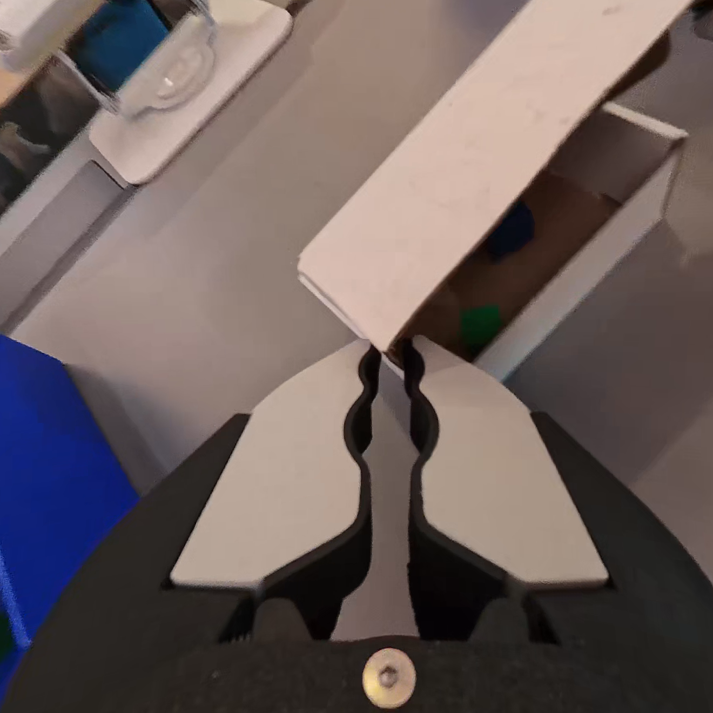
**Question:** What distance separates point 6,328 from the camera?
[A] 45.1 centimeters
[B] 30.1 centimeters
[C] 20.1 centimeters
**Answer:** A

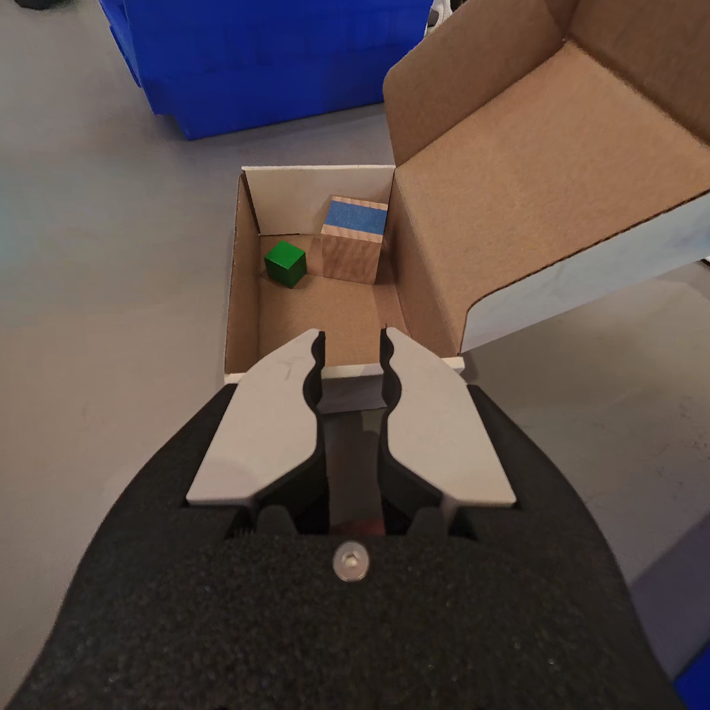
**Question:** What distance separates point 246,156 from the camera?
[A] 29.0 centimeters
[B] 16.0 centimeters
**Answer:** A

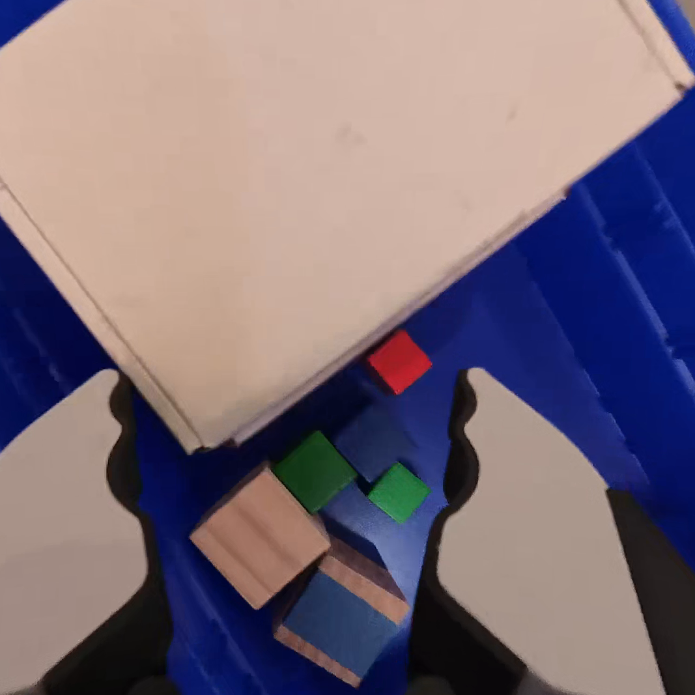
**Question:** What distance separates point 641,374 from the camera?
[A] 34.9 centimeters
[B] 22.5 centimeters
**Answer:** B

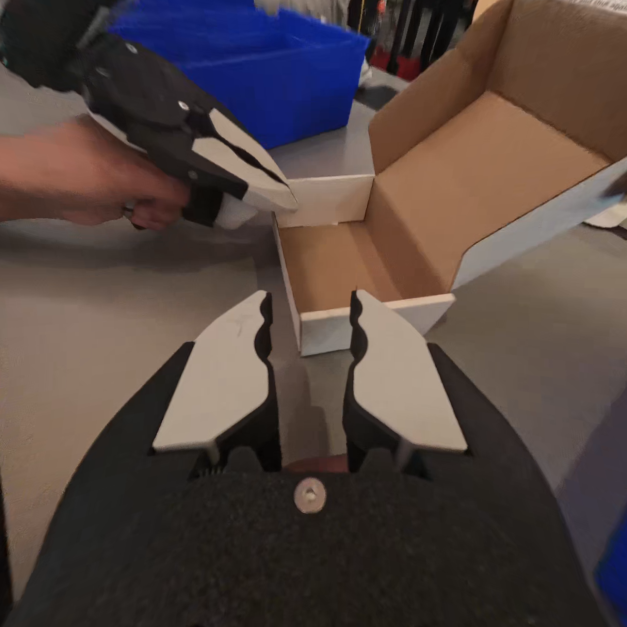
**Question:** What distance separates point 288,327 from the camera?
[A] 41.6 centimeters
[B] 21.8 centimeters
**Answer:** B

